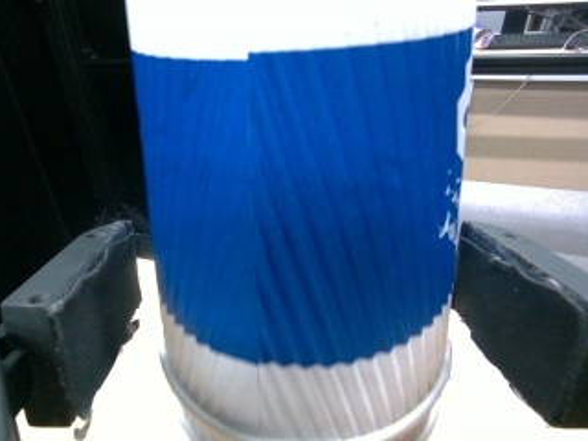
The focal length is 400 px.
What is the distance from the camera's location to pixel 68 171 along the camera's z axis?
4.015 feet

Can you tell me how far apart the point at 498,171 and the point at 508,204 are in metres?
0.342

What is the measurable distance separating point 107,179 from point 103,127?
166 millimetres

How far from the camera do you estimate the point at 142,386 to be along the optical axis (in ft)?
1.202

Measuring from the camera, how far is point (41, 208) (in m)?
1.153

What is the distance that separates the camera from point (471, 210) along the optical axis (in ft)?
5.311

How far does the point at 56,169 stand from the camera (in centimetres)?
118.1

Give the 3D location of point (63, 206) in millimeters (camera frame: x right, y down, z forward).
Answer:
(-742, -45, 1226)

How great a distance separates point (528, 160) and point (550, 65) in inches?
21.19

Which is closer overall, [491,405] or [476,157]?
[491,405]

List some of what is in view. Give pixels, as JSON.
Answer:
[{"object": "blue cup", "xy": [296, 212]}]

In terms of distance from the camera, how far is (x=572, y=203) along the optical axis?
194.9cm

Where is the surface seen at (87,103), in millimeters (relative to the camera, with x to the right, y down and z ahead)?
(-625, -354, 1156)

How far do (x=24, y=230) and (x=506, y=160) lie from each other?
1.544m

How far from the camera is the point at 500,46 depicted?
1300 millimetres

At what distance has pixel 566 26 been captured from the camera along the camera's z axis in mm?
1480

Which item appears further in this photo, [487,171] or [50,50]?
[487,171]

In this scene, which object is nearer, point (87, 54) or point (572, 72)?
point (572, 72)
